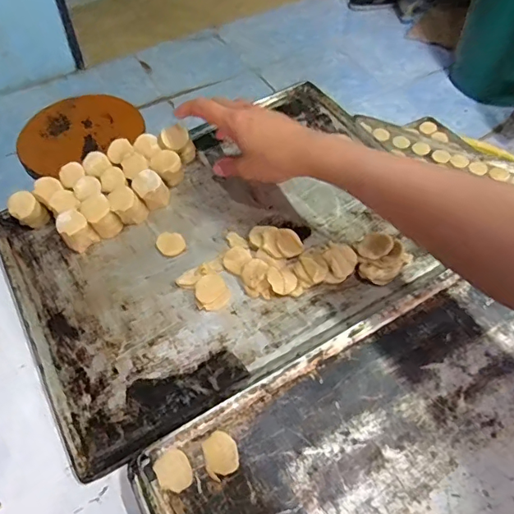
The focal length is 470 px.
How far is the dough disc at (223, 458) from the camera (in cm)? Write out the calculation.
Endpoints: (217, 430), (217, 480)
Real span ≈ 4.0 cm
Span in the image = 480 − 430 = 50 px
Depth = focal length × real span ÷ span in the image = 470 × 4.0 ÷ 50 = 37.6 cm
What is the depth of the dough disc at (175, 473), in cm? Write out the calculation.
Endpoints: (167, 449), (185, 490)
Real span ≈ 3.5 cm
Span in the image = √((185 − 167)² + (490 − 449)²) = 45 px
Depth = focal length × real span ÷ span in the image = 470 × 3.5 ÷ 45 = 36.6 cm
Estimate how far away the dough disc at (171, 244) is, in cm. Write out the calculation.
Endpoints: (155, 244), (186, 244)
Real span ≈ 3.4 cm
Span in the image = 186 − 155 = 31 px
Depth = focal length × real span ÷ span in the image = 470 × 3.4 ÷ 31 = 51.5 cm
